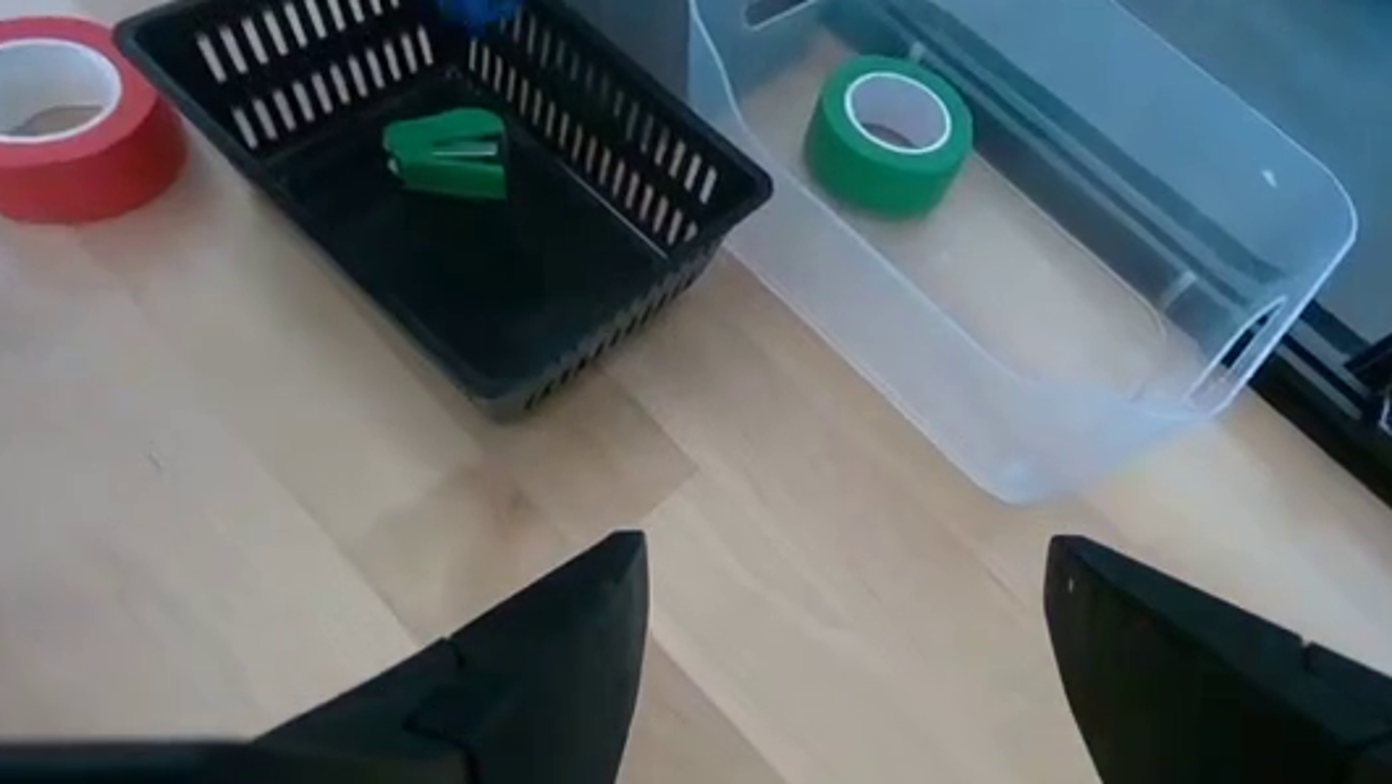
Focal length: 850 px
In reality, the green stapler is 0.037 metres wide.
Between the green tape roll and the green stapler, the one that comes first in depth is the green stapler.
